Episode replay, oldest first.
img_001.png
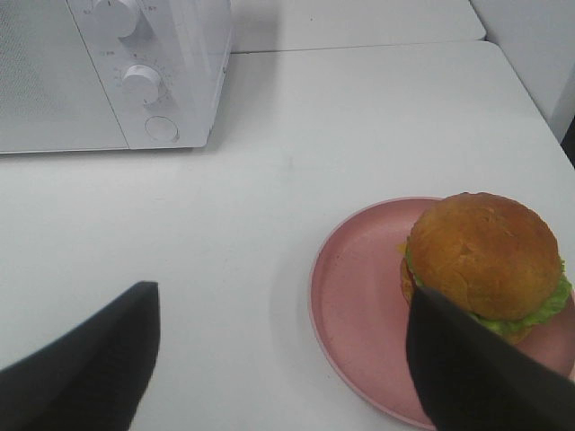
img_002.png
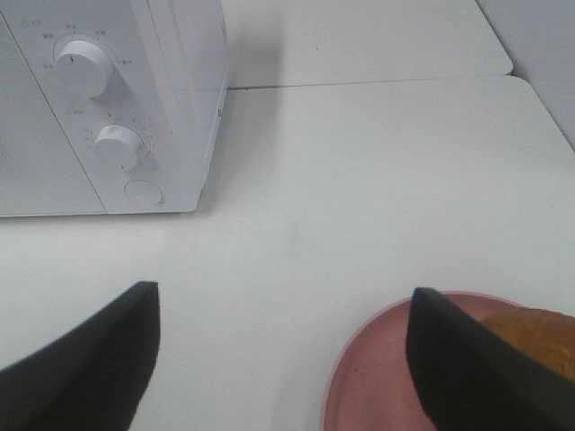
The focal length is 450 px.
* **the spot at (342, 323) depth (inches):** 15
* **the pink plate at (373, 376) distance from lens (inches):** 13
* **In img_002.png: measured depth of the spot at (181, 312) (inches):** 16
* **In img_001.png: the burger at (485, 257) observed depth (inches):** 12
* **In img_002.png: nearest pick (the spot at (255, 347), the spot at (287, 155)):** spot at (255, 347)
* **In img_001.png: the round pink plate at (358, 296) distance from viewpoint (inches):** 15
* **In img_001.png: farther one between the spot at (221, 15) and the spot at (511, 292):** spot at (221, 15)
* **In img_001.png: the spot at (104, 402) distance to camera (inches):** 3
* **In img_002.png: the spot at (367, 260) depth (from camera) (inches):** 16
